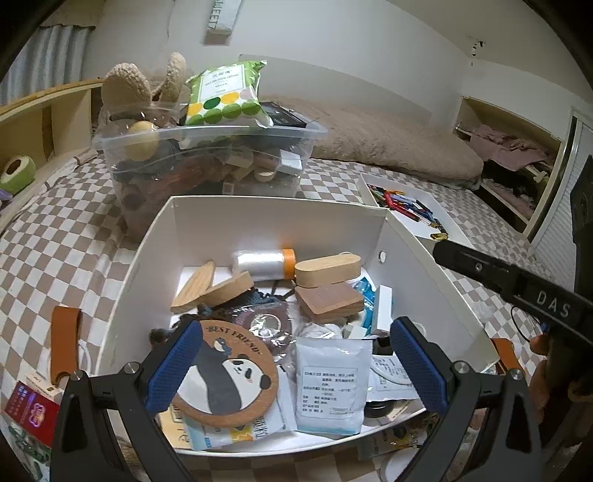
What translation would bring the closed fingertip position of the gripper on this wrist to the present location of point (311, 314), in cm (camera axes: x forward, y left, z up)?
(10.6, -1.8, -3.0)

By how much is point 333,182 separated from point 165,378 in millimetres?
654

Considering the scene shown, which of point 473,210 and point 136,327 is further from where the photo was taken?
point 473,210

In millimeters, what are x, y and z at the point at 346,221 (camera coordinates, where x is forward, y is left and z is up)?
(315, -74, 47)

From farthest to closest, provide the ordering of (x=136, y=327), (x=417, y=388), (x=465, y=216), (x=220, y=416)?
(x=465, y=216), (x=136, y=327), (x=220, y=416), (x=417, y=388)

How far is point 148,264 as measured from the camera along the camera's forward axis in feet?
0.609

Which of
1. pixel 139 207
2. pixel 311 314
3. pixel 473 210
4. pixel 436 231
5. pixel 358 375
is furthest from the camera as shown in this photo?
pixel 473 210

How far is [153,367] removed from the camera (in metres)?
0.067

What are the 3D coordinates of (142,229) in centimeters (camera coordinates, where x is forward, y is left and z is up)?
(33.1, 26.5, 4.3)

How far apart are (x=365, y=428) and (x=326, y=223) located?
0.262m

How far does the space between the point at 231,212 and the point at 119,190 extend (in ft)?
0.666

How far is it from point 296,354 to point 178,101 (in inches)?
14.60

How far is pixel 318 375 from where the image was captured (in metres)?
0.178

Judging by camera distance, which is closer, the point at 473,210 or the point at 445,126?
the point at 473,210

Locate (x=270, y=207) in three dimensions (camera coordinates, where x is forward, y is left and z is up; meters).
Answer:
(0.281, 0.030, 0.059)

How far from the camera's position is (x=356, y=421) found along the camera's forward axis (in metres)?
0.161

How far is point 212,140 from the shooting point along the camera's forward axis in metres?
0.279

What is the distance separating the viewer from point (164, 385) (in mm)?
67

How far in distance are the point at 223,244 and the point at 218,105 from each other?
19.3cm

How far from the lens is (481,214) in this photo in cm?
79.1

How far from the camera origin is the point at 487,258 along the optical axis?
0.102m

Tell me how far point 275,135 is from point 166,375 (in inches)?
12.08

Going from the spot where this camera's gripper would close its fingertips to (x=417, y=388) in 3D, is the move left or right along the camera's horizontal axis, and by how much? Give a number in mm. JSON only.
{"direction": "right", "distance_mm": 52}

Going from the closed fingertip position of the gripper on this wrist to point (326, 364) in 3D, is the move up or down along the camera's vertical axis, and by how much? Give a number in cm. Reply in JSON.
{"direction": "down", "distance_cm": 6.1}

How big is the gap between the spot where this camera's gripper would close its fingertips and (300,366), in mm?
82

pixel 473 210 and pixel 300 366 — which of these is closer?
pixel 300 366

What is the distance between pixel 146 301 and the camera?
175 mm
